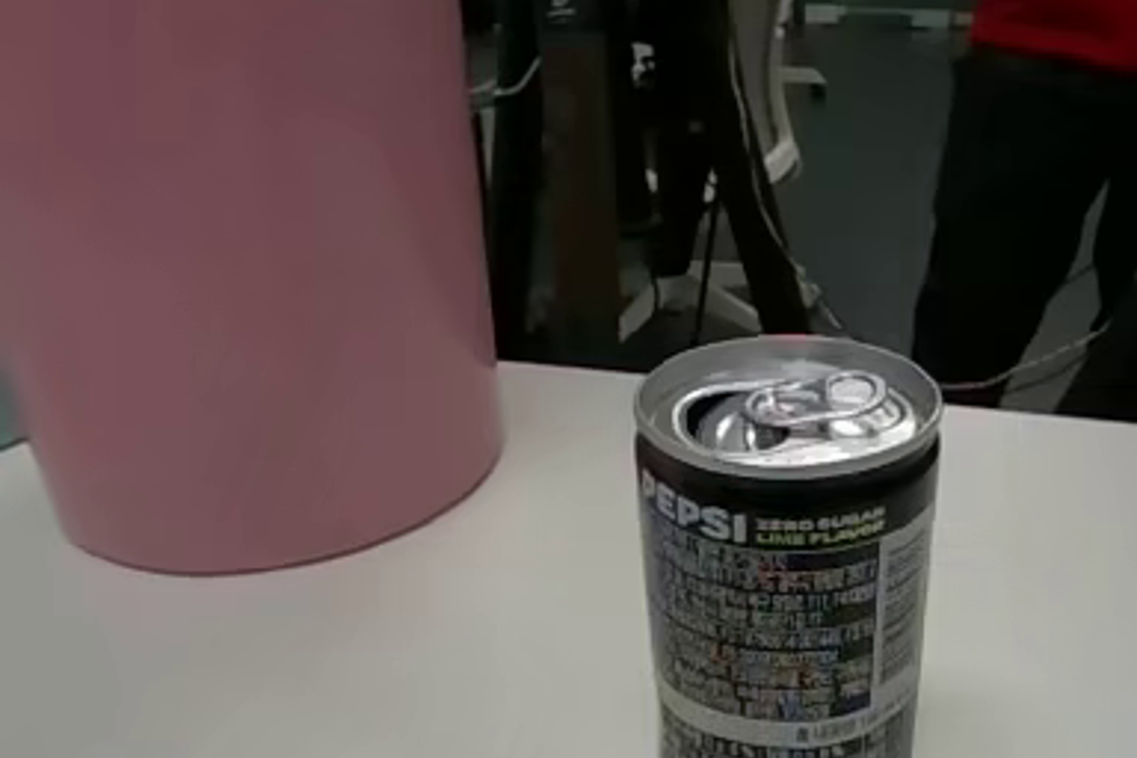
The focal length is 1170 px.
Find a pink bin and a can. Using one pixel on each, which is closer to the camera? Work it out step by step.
Pink bin: pixel (238, 111), depth ≈ 27.9 cm
Can: pixel (786, 670), depth ≈ 19.5 cm
Depths: 19.5 < 27.9
Answer: can
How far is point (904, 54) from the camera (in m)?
5.514
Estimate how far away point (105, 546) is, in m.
0.345
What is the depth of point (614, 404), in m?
0.436
